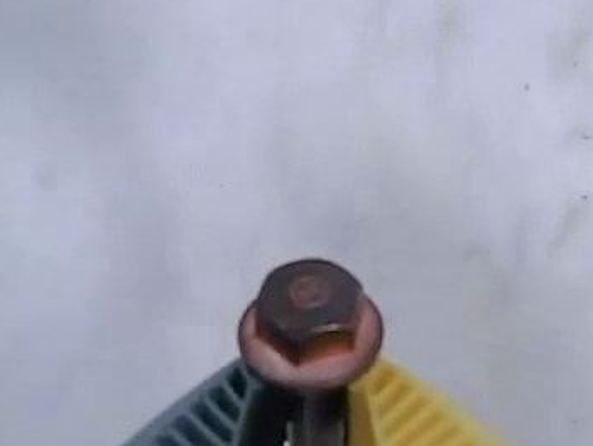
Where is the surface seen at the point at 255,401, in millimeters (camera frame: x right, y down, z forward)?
(-6, 25, 109)

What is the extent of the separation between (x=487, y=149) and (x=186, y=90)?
2.86 inches

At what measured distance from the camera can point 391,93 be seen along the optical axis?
0.585 ft

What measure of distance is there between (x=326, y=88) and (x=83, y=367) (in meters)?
0.106

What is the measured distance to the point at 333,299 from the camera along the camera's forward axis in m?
0.106

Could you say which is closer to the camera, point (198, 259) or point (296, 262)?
point (296, 262)

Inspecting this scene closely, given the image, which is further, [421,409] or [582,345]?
[582,345]

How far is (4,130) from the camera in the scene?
192mm

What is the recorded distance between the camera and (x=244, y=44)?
17.7cm

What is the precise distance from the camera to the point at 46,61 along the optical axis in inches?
7.23

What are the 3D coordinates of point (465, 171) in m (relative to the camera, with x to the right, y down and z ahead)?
(0.041, -0.013, 0.184)

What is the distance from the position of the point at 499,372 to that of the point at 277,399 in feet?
0.374

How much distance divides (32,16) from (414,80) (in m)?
0.088

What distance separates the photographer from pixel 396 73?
0.176m

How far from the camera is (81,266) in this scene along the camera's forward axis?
20.5 centimetres

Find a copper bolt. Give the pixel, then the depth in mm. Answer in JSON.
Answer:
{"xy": [311, 318], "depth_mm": 104}

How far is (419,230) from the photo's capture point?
192 mm
